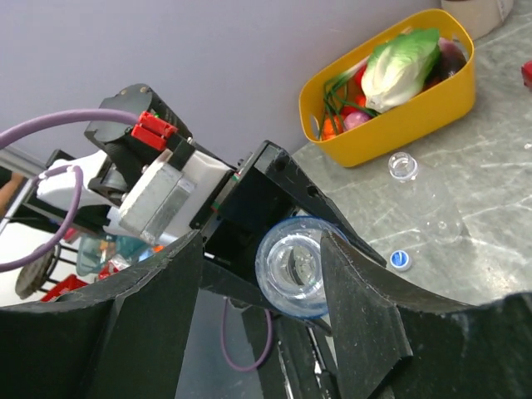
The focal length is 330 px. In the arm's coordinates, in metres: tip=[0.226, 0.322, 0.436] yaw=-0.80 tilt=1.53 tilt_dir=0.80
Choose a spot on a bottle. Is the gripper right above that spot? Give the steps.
Bottle: pixel (288, 255)
Going straight down, the gripper lands at: (312, 274)
Error right in the picture ~ -0.014 m
Error up in the picture ~ 0.014 m
Picture right, in the arm's axes = (cos(yaw), sin(yaw)) = (cos(-0.80), sin(-0.80)) = (0.697, -0.717)
Picture up, in the arm's axes = (-sin(yaw), cos(yaw)) = (0.717, 0.697)
Move = error right * picture right + error up * picture up = -0.014 * (0.697, -0.717) + 0.014 * (0.717, 0.697) = (0.000, 0.020) m
Target = tip + move = (0.226, 0.322) + (0.000, 0.020) = (0.226, 0.342) m
Distance to move = sqrt(0.000**2 + 0.020**2) = 0.02000 m
Lined up (within 0.02 m)? 0.02000 >= 0.02, so no
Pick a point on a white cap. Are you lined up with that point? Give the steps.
White cap: pixel (400, 259)
Going straight down, the gripper lands at: (312, 274)
Error right in the picture ~ -0.030 m (measured parallel to the ground, though from here the point appears right of the landing spot)
Error up in the picture ~ 0.162 m
Picture right, in the arm's axes = (cos(yaw), sin(yaw)) = (cos(-0.80), sin(-0.80)) = (0.697, -0.717)
Picture up, in the arm's axes = (-sin(yaw), cos(yaw)) = (0.717, 0.697)
Move = error right * picture right + error up * picture up = -0.030 * (0.697, -0.717) + 0.162 * (0.717, 0.697) = (0.095, 0.134) m
Target = tip + move = (0.226, 0.322) + (0.095, 0.134) = (0.321, 0.456) m
Distance to move = sqrt(0.095**2 + 0.134**2) = 0.164 m
Lined up (within 0.02 m)? 0.164 >= 0.02, so no
